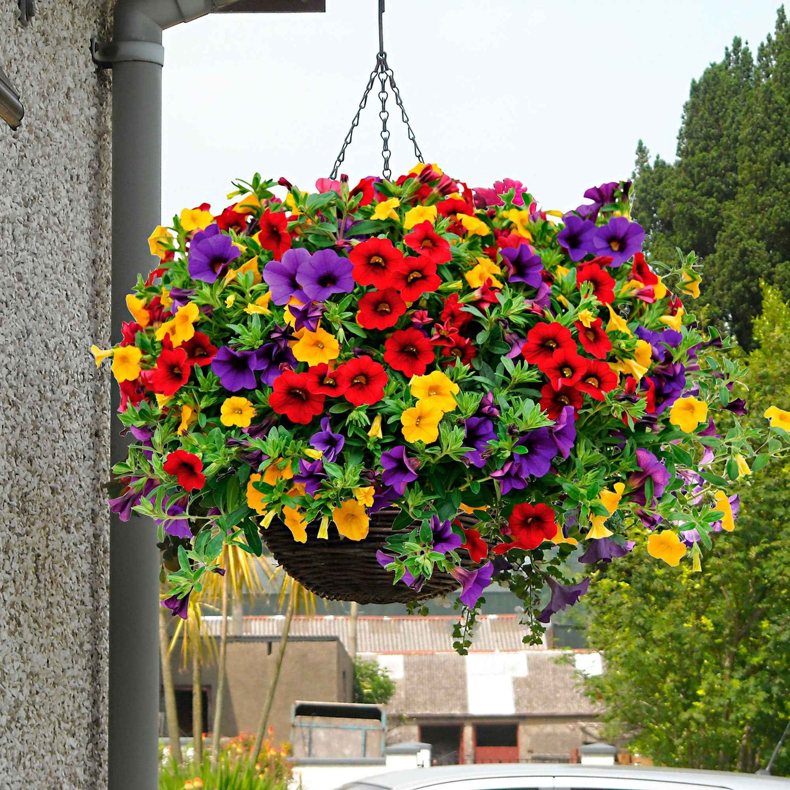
1. From where this photo was taken, how far away is the red flower with dark throat near <295, 397> (m)? Number only.
1.38
2. The purple flower with dark center near <605, 551> from the purple flower near <211, 254>, distance (m)? Number only.
0.49
3. Distance of the red flower near <529, 527> from the lens (m)? Number only.
1.42
4. Does the wicker hanging basket near <352, 564> fall at a range of less than 1 metre from the camera?
Nope.
5. Checking: how far is the purple flower with dark center near <605, 551> from my camera right now (m)? Number only.
1.54
6. What's the z-distance of the purple flower near <211, 254> from the camera (m)? Number only.
1.44
7. So how far away from us is pixel <417, 185> in this picture (m)? Number only.
1.48
